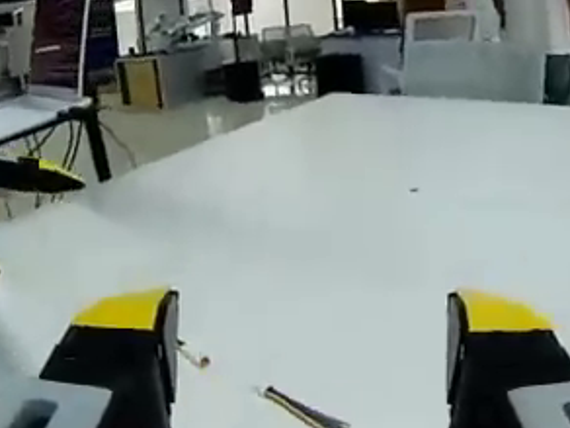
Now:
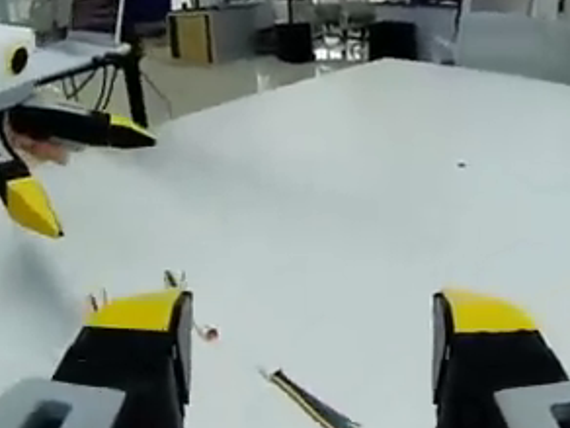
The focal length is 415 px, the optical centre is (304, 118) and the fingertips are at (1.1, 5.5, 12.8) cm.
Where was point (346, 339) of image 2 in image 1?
[327, 353]
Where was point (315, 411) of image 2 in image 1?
[307, 417]
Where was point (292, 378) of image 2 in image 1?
[282, 392]
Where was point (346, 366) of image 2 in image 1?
[330, 377]
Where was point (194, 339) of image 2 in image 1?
[185, 362]
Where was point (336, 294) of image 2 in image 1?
[313, 315]
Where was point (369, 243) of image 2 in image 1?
[338, 268]
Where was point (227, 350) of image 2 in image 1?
[221, 375]
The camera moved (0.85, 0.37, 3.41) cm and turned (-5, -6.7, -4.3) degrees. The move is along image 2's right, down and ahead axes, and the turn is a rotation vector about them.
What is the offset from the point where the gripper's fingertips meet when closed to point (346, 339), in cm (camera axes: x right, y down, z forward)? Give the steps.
Match in image 1: (327, 353)
Lens distortion: too large to triangulate
Depth ≈ 25.9 cm
Right of the camera ≈ 3.0 cm
Down from the camera ≈ 15.4 cm
Offset = (right, down, depth) - fingertips = (3.0, 15.4, 25.9) - (1.1, 5.5, 12.8) = (1.9, 9.9, 13.1) cm
Is that point where the fingertips would close? no
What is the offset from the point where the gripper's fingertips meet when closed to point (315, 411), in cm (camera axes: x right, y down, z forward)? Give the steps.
Match in image 1: (307, 417)
Lens distortion: too large to triangulate
Depth ≈ 20.1 cm
Right of the camera ≈ 0.7 cm
Down from the camera ≈ 17.4 cm
Offset = (right, down, depth) - fingertips = (0.7, 17.4, 20.1) - (1.1, 5.5, 12.8) = (-0.4, 11.9, 7.3) cm
Is that point where the fingertips would close? no
